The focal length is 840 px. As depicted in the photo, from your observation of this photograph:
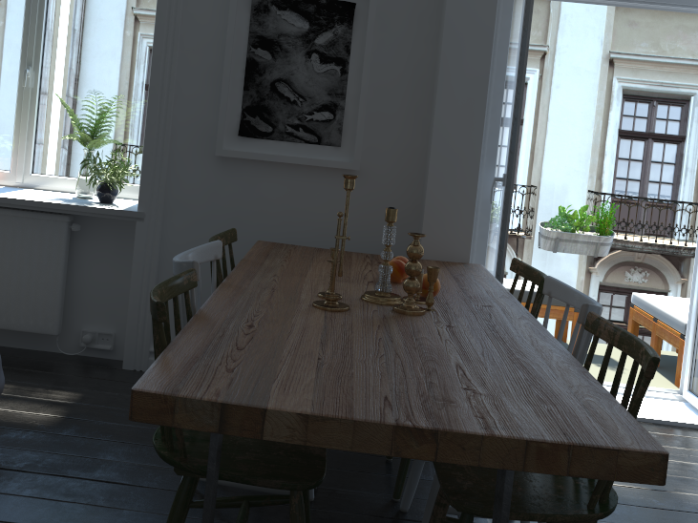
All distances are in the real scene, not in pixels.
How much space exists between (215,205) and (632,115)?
9702 mm

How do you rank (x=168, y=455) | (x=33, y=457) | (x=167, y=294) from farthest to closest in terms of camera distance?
(x=33, y=457), (x=167, y=294), (x=168, y=455)

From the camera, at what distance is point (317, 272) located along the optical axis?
319cm

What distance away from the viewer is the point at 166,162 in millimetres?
3944

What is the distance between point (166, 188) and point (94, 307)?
2.40 ft

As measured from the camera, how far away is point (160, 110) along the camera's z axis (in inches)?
154

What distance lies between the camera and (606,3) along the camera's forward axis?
14.3 ft

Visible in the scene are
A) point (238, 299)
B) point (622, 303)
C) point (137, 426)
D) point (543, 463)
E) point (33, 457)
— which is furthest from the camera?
point (622, 303)

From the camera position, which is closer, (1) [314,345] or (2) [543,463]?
(2) [543,463]

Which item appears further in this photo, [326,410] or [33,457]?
[33,457]

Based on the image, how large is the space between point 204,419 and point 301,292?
1.16 metres

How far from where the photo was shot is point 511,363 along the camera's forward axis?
2.18 m

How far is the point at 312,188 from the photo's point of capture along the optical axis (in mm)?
3989

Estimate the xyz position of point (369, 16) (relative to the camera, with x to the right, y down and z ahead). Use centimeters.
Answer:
(10, -114, 383)

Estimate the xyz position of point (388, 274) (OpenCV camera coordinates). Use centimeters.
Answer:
(13, 4, 277)

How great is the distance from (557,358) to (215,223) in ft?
7.04

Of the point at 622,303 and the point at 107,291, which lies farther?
the point at 622,303

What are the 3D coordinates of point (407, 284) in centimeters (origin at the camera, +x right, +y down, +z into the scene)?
(18, 7, 263)

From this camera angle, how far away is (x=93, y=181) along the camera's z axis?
4161mm

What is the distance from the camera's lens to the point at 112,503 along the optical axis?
275 cm

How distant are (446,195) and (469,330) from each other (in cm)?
139

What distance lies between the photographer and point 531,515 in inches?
78.4

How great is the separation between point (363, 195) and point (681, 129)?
963 cm
